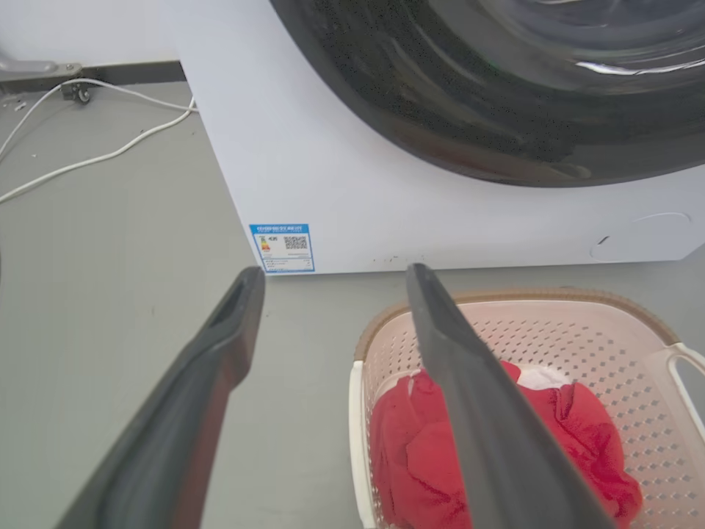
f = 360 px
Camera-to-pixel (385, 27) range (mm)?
The depth of pixel (385, 27) is 213 millimeters.

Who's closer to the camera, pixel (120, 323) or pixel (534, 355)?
Comparing pixel (120, 323) with pixel (534, 355), the nearer to the camera is pixel (534, 355).

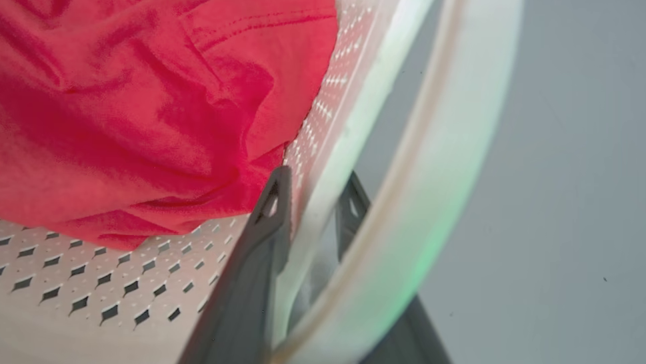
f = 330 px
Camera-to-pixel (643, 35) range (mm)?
The depth of pixel (643, 35) is 365 millimeters.

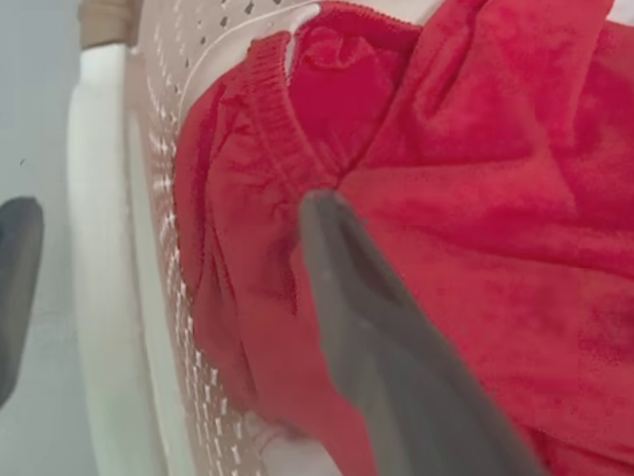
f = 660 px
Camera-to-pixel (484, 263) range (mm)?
The depth of pixel (484, 263) is 222 millimeters.

